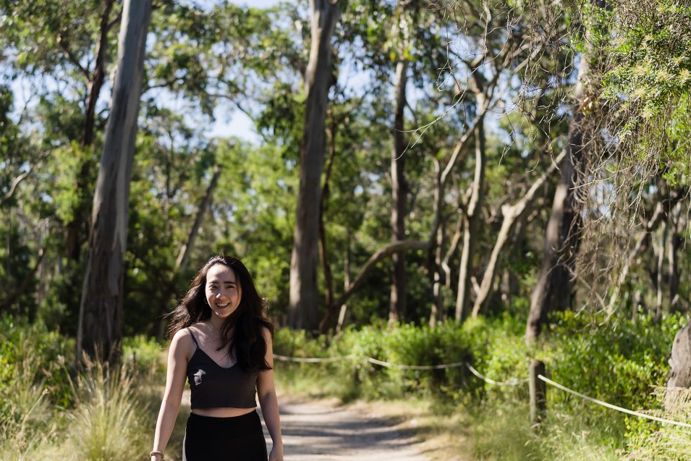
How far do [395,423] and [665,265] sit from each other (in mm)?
36089

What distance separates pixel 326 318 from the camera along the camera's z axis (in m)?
23.8

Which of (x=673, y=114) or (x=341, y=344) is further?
(x=341, y=344)

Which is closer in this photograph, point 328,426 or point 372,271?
point 328,426

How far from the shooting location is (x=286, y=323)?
23017 millimetres

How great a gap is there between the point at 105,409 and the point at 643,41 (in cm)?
581

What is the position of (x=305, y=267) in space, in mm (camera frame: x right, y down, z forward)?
(-1073, 995, 21823)

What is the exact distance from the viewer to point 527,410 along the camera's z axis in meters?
9.07

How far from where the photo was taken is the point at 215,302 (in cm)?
394

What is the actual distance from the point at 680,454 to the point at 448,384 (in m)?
7.64

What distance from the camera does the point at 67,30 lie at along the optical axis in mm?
22980

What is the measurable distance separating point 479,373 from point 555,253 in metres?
2.39

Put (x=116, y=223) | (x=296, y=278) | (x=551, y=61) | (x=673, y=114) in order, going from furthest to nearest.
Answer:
1. (x=296, y=278)
2. (x=116, y=223)
3. (x=551, y=61)
4. (x=673, y=114)

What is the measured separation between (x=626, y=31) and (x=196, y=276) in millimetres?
3987

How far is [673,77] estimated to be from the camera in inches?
231

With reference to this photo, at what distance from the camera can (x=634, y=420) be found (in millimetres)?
7258

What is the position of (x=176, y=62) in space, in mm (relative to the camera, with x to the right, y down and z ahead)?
(-5460, -5435, 26261)

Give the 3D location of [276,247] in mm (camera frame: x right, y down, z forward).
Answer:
(-3442, 870, 40557)

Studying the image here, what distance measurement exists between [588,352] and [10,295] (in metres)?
29.5

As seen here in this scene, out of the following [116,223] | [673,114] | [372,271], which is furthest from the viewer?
[372,271]

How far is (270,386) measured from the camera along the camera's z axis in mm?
4046

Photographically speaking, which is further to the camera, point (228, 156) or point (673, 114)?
point (228, 156)

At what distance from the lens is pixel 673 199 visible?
39.9 ft
